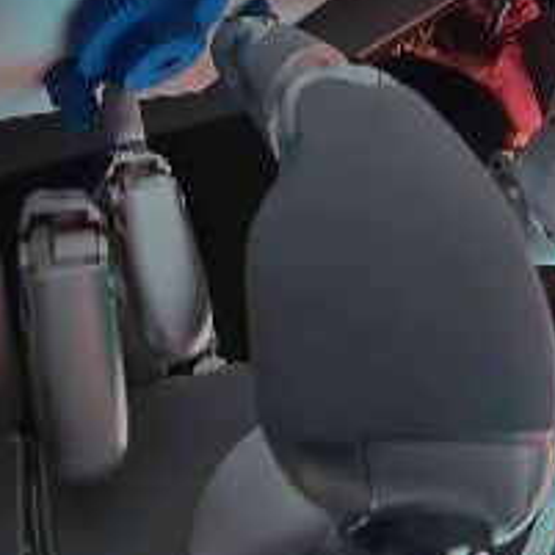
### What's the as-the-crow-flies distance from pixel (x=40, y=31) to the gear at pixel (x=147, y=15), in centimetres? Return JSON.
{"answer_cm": 4}

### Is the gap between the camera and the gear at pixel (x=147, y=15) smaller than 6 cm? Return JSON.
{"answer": false}

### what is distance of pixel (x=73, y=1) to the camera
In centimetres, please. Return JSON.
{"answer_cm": 9}

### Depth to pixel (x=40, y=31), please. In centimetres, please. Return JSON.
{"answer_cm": 9}

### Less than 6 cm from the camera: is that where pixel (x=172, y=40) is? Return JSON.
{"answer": false}

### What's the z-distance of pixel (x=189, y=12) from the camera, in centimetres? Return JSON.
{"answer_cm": 11}

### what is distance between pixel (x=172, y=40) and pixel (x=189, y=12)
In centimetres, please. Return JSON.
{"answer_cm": 1}

